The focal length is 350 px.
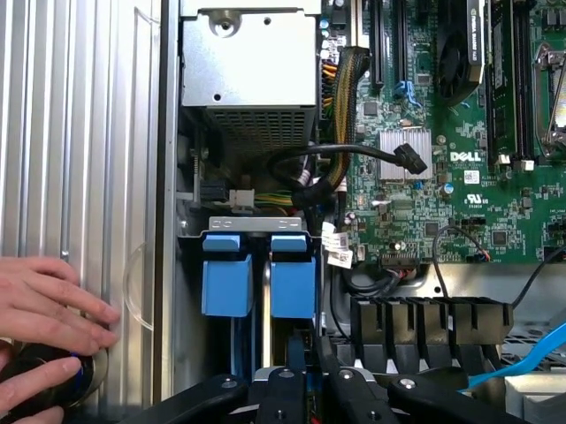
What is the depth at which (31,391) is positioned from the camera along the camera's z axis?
250mm

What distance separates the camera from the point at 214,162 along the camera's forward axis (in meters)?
0.198

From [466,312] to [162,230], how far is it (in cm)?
19.4

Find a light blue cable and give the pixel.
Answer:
[530, 364]

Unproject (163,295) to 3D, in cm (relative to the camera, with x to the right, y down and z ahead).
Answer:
(-5.2, 3.5, 15.1)

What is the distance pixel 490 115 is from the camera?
0.980 ft

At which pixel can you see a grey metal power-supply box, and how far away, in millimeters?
[249,66], 161 millimeters

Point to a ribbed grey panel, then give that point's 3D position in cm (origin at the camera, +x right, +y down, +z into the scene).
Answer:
(80,132), at (-19.7, -8.1, 33.6)

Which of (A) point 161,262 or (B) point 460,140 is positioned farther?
(B) point 460,140

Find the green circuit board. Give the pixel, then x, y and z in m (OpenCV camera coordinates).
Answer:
(460, 203), at (0.155, -0.011, 0.300)

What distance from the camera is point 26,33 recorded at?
0.342m

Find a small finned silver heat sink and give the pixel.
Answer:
(389,142)

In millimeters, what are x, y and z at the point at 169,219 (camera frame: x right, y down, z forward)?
(-50, 2, 153)

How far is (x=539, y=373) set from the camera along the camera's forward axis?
21.8 centimetres

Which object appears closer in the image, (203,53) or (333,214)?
(203,53)

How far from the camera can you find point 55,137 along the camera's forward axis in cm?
33.6

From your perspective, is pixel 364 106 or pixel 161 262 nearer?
pixel 161 262

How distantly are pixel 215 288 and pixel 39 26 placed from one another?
0.355 m

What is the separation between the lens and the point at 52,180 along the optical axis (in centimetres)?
33.4

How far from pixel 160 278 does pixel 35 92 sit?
0.306 metres

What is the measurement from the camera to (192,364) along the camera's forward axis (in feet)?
0.649

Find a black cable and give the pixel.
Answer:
(345, 149)

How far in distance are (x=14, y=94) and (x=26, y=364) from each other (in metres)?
0.254
